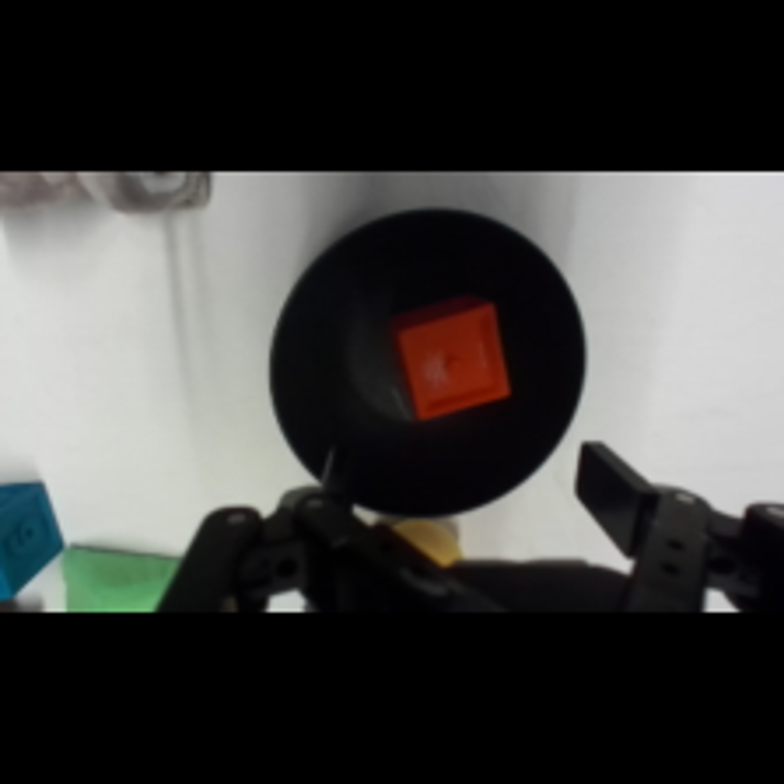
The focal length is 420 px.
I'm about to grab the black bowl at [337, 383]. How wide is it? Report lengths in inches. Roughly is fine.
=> Maybe 7 inches.
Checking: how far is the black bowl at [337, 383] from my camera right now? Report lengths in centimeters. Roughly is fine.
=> 28 centimeters or so.
